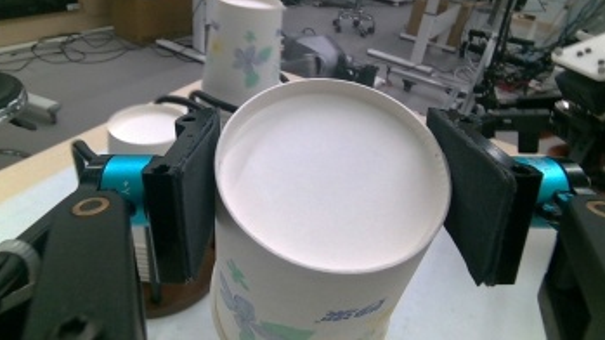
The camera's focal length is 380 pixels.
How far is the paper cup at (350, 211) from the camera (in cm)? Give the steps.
Physical span ~ 5.1 cm
Edge pixels: (217, 208), (445, 214)
Apparent span = sqrt((445 - 217)**2 + (214 - 208)**2) = 228 px
Depth = focal length * physical span / apparent span = 380 * 5.1 / 228 = 8.5 cm
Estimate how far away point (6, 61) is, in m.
2.029
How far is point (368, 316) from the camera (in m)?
0.085
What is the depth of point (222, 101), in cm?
28.6
